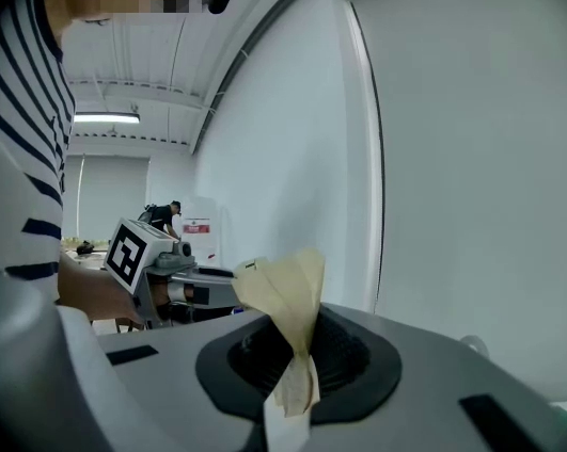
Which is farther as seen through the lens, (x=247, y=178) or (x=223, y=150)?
(x=223, y=150)

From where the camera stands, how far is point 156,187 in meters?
3.07

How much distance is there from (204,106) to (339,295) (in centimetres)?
253.4

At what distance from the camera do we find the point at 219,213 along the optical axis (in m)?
1.20

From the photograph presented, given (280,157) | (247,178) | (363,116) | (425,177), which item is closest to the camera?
(425,177)

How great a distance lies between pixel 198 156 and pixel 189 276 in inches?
134.61

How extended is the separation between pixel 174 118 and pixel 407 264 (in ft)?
11.35

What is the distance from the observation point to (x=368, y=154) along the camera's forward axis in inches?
15.86

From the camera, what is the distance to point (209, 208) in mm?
1102

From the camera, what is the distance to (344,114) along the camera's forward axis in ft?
1.08

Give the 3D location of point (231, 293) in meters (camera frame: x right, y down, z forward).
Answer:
(-0.060, 0.076, 0.174)

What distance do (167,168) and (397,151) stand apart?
4161 mm

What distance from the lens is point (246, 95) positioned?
936 mm

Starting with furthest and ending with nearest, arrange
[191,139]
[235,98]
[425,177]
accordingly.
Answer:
[191,139] → [235,98] → [425,177]

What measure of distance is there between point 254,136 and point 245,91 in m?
0.60

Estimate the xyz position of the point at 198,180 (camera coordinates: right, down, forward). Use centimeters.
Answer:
(-143.3, -74.3, 252.4)

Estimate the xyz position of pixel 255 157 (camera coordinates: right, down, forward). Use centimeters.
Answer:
(-13.5, -32.3, 72.8)

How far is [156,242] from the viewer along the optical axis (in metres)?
0.16

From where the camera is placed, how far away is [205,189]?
1.85 metres

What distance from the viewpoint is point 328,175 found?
37.8 centimetres

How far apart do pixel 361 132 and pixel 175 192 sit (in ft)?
12.77

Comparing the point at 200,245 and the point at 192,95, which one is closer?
the point at 200,245

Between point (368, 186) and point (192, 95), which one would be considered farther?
point (192, 95)
